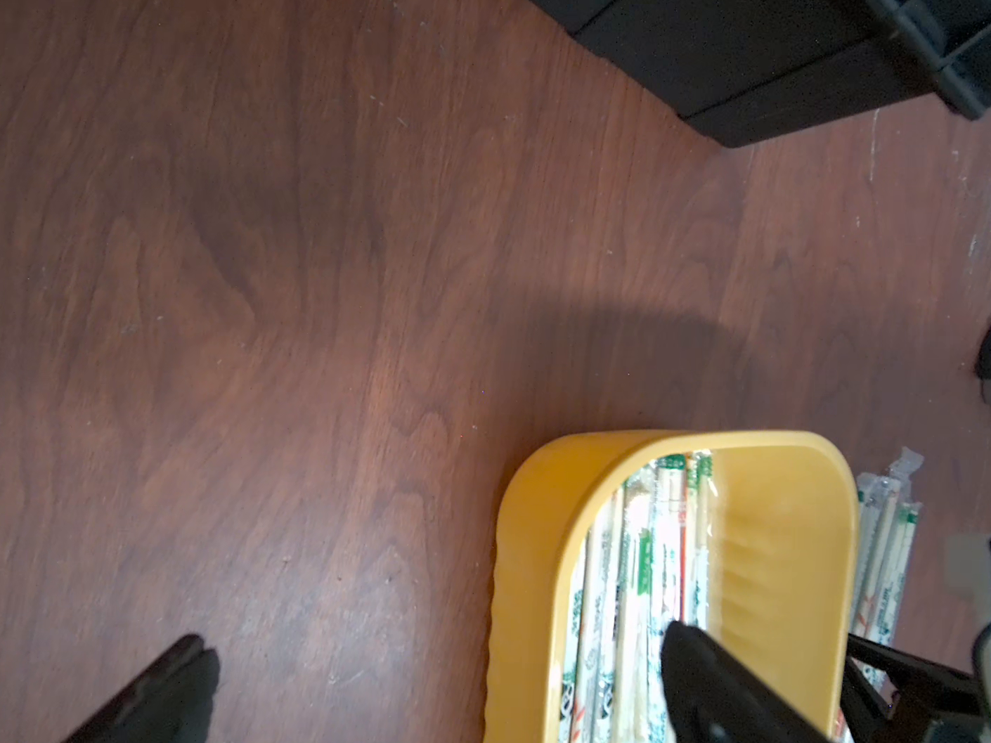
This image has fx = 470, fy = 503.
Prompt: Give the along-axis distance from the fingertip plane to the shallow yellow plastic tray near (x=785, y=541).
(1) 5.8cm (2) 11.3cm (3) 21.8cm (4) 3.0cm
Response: (2)

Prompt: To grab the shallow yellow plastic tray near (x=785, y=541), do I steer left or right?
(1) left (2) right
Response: (2)

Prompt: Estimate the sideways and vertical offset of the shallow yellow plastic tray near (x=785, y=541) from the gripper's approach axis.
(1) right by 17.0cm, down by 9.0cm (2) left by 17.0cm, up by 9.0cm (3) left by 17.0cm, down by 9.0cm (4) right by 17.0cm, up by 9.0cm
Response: (1)

